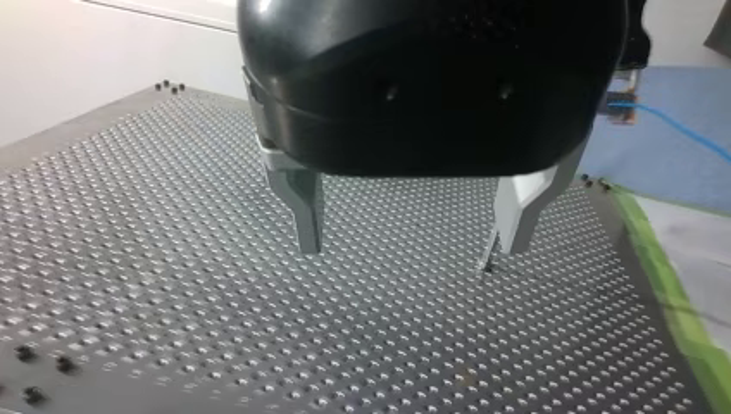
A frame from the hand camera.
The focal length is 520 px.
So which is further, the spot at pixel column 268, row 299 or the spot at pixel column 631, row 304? the spot at pixel column 631, row 304
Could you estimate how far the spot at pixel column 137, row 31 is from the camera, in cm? about 139.3 cm
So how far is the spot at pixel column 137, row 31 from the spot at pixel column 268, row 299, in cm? about 121.0 cm
